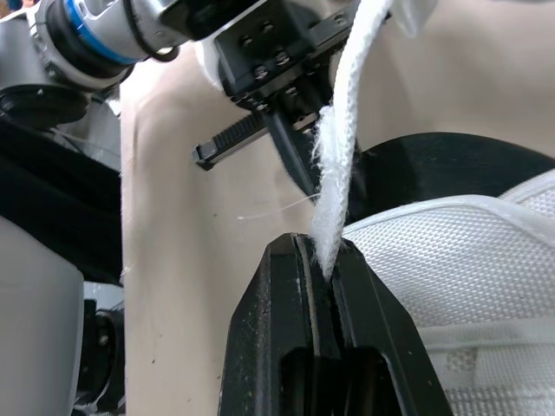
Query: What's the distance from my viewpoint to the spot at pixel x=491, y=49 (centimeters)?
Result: About 16.3cm
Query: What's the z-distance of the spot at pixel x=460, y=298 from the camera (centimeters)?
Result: About 9.6cm
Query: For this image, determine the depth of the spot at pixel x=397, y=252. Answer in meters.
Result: About 0.112m
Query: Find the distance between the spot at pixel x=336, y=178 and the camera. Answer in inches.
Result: About 3.0in
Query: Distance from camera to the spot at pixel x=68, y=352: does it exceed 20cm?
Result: Yes
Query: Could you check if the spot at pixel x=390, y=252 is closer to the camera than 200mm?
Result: Yes
